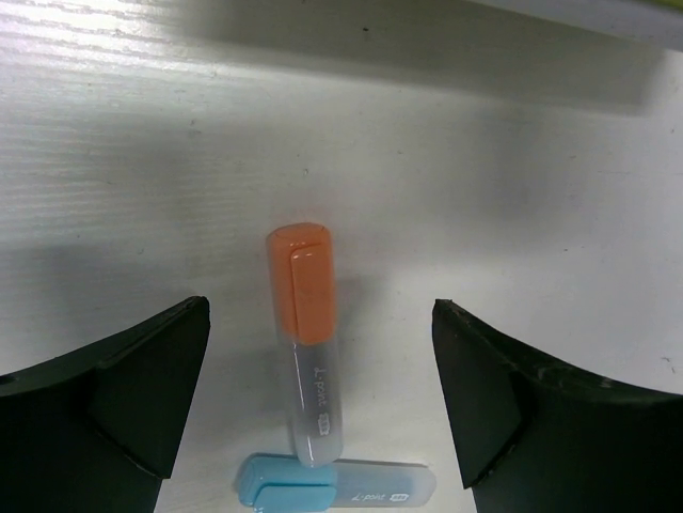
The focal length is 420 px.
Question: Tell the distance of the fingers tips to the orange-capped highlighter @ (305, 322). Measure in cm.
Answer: 1.5 cm in a straight line.

